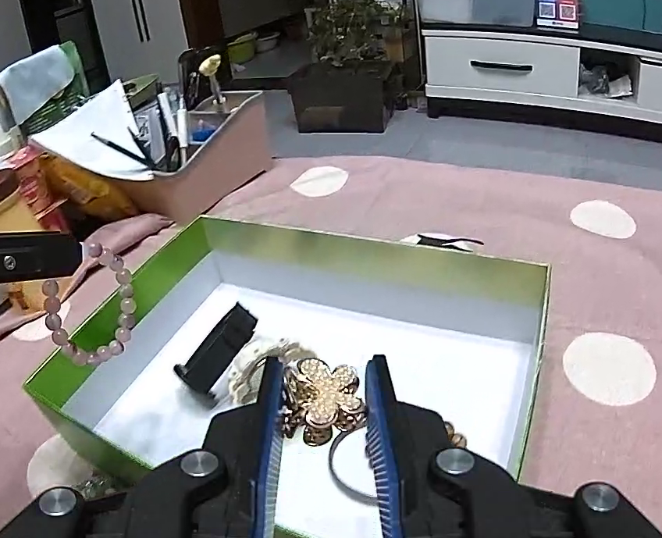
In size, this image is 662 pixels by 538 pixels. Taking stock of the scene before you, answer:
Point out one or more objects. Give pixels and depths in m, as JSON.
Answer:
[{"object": "box", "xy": [375, 250], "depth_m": 0.334}, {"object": "gold flower brooch", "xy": [324, 398], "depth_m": 0.121}]

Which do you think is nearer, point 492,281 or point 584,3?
point 492,281

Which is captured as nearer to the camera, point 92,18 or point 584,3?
point 584,3

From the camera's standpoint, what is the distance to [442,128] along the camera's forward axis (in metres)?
1.797

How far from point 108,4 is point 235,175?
111.45 inches

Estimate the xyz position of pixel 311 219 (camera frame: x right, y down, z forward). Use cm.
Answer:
(-2.1, -5.3, 50.9)

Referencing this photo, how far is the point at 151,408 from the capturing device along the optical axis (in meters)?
0.323

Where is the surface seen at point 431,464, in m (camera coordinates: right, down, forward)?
(0.018, 0.035, 0.080)

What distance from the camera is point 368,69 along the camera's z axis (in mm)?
1775

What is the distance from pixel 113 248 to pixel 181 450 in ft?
0.889

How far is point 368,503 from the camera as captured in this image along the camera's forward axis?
250 millimetres

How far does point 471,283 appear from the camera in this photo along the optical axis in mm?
317

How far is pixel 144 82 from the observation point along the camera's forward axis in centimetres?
63.0

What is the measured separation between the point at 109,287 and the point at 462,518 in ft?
1.485

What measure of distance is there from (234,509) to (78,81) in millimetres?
759

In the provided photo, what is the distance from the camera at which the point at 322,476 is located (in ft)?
0.883

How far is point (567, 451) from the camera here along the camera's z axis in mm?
256

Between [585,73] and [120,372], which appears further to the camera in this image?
[585,73]
